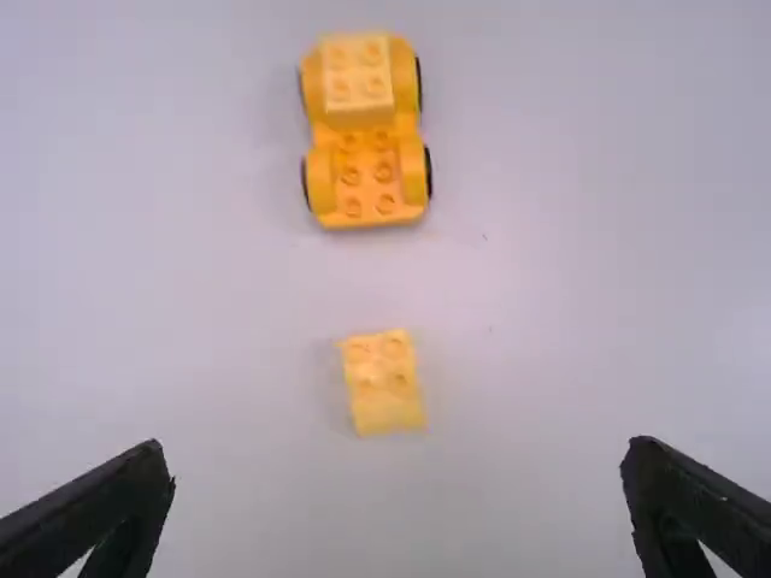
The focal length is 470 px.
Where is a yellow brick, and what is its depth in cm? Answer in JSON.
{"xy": [383, 383], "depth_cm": 21.2}
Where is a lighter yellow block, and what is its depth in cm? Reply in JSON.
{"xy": [358, 75], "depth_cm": 21.5}
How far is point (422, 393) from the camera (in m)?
0.232
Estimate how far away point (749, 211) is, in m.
0.239
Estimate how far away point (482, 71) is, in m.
0.256
